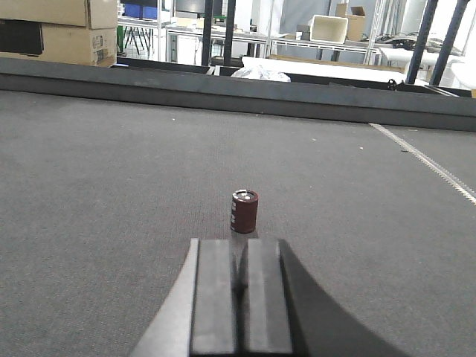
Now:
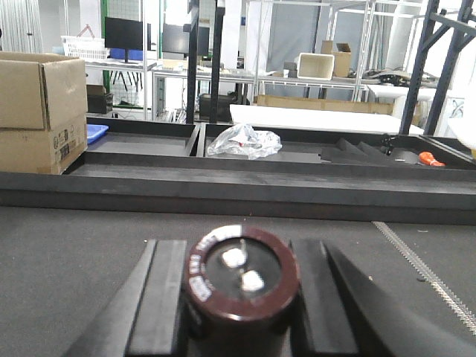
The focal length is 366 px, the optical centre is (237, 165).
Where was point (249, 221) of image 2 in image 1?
[261, 116]
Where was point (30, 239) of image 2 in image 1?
[78, 112]
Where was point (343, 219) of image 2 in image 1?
[343, 120]
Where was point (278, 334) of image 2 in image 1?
on the gripper
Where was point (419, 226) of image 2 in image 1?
[410, 127]
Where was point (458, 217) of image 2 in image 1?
[445, 121]
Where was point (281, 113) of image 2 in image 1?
[292, 65]
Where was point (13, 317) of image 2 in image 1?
[74, 145]
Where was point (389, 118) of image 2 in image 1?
[397, 73]
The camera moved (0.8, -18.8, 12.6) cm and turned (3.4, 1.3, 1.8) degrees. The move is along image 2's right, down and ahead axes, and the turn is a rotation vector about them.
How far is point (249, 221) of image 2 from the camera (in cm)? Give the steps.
In image 1: (261, 116)
Lens distortion: small
Corrected for the turn = (261, 116) rotated by (-3.4, -1.3, -1.8) degrees = (251, 137)
Shift in y = 137 − 221 = -84 px
Pixels from centre = 137 − 165 = -28 px
Depth = (focal length × move down − pixels from centre × move ahead) ÷ shift = (366 × (-18.8) − (-28) × 12.6) ÷ (-84) = (-6880.8 − (-352.8)) ÷ (-84) = -6528 ÷ (-84) = 77.7 cm
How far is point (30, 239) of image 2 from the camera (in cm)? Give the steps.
In image 1: (78, 112)
Lens distortion: small
Corrected for the turn = (78, 112) rotated by (-3.4, -1.3, -1.8) degrees = (68, 139)
Shift in y = 139 − 239 = -100 px
Pixels from centre = 139 − 165 = -26 px
Depth = (focal length × move down − pixels from centre × move ahead) ÷ shift = (366 × (-18.8) − (-26) × 12.6) ÷ (-100) = (-6880.8 − (-327.6)) ÷ (-100) = -6553.2 ÷ (-100) = 65.5 cm
